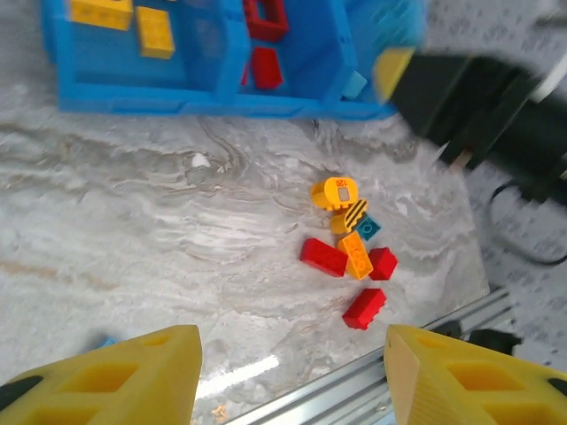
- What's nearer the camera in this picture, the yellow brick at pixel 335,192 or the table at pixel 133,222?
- the table
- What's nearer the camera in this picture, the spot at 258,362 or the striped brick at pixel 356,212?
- the spot at 258,362
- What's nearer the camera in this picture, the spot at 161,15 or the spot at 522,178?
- the spot at 522,178
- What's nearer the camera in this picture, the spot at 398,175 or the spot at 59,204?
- the spot at 59,204
